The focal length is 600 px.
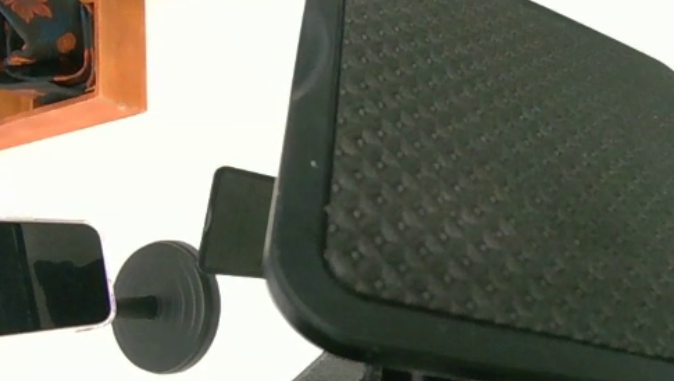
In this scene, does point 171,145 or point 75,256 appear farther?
point 171,145

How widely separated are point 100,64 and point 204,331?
0.241 metres

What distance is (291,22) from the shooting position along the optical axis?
50.3cm

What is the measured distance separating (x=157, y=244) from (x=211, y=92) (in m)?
0.137

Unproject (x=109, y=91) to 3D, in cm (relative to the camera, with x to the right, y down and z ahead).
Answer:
(-18.9, -8.3, 54.7)

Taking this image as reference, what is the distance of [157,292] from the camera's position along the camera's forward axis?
1.713 feet

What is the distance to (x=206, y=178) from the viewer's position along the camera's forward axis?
0.530 metres

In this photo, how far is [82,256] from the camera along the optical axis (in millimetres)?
421

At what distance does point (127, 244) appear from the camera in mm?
570

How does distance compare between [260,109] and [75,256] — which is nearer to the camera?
[75,256]

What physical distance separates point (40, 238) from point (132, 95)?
0.198 m

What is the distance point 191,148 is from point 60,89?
11.7cm

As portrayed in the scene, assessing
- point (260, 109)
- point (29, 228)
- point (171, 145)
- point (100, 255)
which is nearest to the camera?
point (29, 228)

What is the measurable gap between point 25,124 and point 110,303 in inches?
10.18

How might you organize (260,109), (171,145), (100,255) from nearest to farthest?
(100,255)
(260,109)
(171,145)

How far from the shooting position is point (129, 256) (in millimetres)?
548

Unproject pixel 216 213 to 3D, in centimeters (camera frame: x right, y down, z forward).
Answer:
(-7.2, 1.5, 38.5)

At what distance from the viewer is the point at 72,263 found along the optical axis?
0.415 meters

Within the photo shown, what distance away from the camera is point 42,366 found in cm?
61.0

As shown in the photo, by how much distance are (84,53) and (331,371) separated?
52.6cm

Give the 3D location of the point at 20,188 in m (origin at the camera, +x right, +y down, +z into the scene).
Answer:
(-0.315, -0.001, 0.659)

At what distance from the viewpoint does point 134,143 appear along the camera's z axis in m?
0.581
